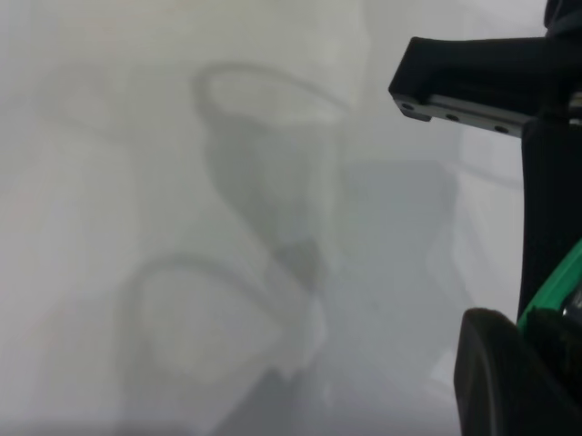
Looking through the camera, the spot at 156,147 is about 8.8 in away.
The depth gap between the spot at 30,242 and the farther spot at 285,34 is 3.6 in.
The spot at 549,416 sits 3.4 in from the camera.
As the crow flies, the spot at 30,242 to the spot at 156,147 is 2.4 in.
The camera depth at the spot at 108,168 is 8.3 in.
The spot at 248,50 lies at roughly 10.5 in from the camera.
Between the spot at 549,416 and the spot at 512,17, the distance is 13.7 in.
